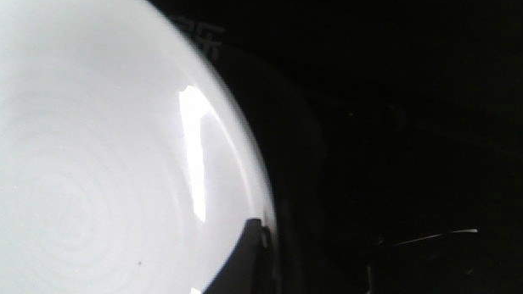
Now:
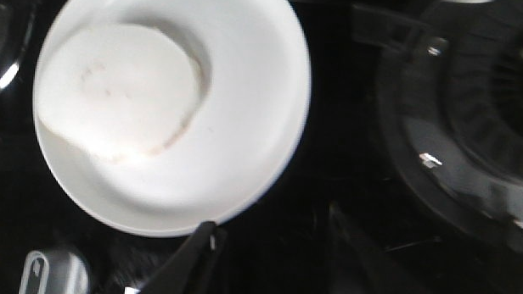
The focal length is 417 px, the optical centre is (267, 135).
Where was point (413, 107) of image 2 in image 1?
out of view
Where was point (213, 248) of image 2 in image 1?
on the gripper
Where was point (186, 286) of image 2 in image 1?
on the gripper
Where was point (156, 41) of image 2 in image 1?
out of view
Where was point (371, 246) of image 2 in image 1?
on the gripper
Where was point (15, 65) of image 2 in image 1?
out of view
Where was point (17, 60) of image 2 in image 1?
out of view
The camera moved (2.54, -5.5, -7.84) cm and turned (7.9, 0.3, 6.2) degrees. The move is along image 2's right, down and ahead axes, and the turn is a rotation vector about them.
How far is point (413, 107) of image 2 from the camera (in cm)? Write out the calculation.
In image 1: out of view, so can't triangulate
Depth ≈ 23.8 cm
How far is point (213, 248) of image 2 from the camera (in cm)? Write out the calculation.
In image 1: it moves with the camera, so can't triangulate
Depth ≈ 9.4 cm
